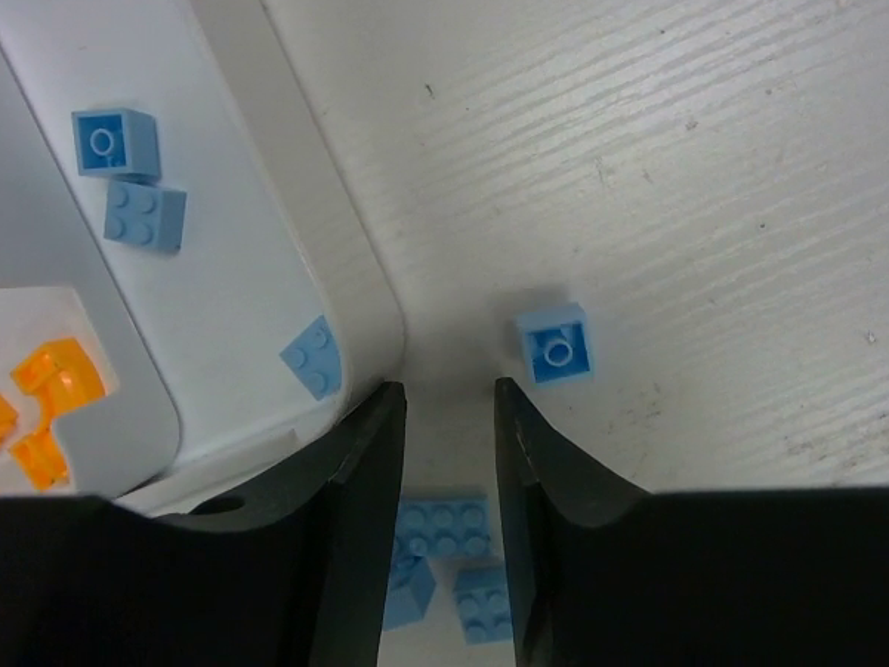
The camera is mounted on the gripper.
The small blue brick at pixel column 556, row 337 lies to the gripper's right.
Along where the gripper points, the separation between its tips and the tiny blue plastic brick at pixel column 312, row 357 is 6 mm.
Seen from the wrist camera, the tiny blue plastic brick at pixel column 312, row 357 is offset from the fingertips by 34 mm to the left.
